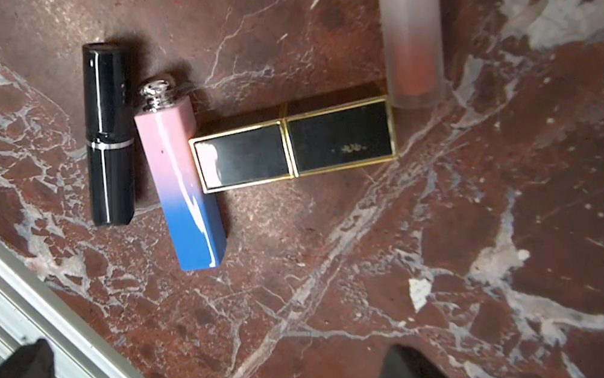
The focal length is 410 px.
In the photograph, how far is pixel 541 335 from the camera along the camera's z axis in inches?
8.47

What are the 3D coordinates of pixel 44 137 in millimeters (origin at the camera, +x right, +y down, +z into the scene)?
(-124, -22, 176)

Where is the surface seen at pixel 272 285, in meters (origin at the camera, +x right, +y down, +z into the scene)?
(-0.016, 0.043, 0.208)

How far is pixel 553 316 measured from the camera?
0.21 meters

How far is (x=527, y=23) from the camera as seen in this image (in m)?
0.16

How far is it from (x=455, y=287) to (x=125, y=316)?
164mm

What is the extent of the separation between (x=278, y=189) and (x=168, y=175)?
50mm

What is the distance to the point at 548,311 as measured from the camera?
210 mm

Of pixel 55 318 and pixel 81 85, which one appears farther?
pixel 55 318

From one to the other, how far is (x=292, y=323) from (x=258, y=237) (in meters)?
0.05

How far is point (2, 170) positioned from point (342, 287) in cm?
17.8

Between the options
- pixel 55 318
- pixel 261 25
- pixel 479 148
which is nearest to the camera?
pixel 261 25

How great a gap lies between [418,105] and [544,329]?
0.384ft

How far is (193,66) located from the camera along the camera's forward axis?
0.16 m

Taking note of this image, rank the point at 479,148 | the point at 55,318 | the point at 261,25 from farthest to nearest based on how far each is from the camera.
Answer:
the point at 55,318 > the point at 479,148 > the point at 261,25

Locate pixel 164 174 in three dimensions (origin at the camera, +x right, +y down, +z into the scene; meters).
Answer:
(-0.057, -0.005, 0.162)

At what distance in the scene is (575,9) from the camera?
158 millimetres

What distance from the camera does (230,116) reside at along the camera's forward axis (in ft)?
0.57

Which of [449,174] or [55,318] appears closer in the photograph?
[449,174]

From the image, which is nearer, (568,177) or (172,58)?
(172,58)

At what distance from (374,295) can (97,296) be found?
0.469 feet

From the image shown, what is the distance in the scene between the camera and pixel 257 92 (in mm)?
169

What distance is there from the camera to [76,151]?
0.18 m
